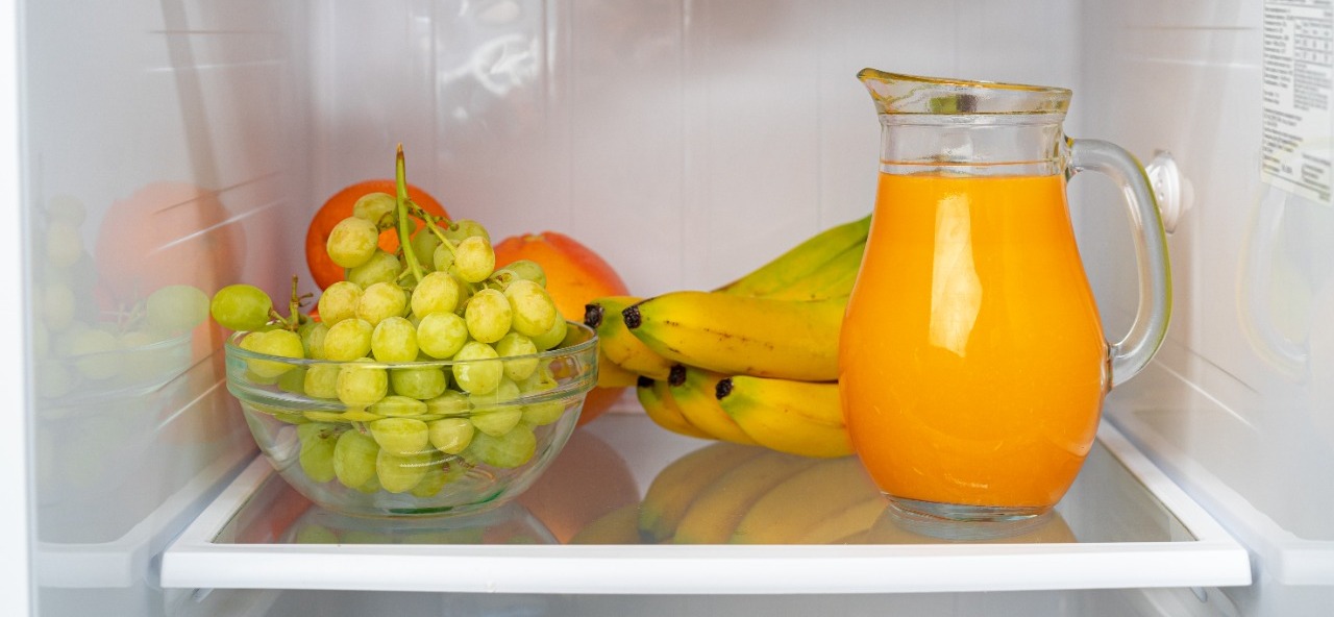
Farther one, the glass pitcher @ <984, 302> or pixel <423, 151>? pixel <423, 151>
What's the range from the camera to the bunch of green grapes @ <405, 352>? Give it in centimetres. 89 centimetres
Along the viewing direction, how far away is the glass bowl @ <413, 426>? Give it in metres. 0.89 metres
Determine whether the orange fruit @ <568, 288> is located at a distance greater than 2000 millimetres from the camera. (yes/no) no
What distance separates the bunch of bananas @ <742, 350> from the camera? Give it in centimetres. 101 centimetres
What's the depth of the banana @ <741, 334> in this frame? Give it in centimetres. 100 centimetres
